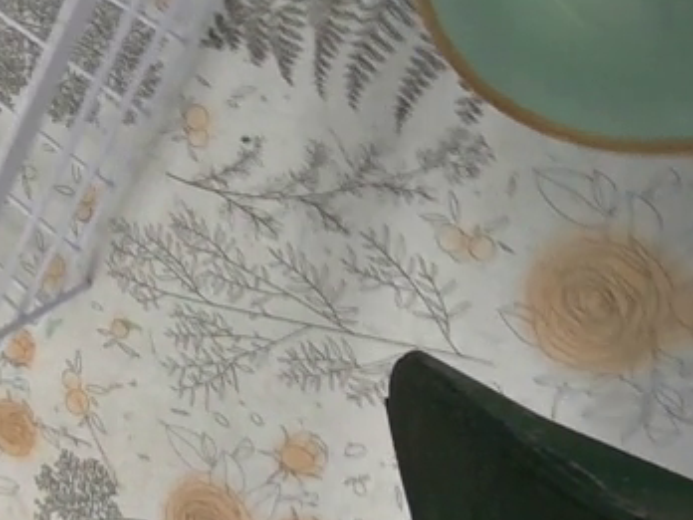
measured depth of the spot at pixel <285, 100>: 314 mm
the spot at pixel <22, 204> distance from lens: 335 mm
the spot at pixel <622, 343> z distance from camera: 288 mm
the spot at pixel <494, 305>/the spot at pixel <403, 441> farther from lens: the spot at pixel <494, 305>
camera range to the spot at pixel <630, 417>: 289 mm
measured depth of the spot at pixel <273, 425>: 331 mm
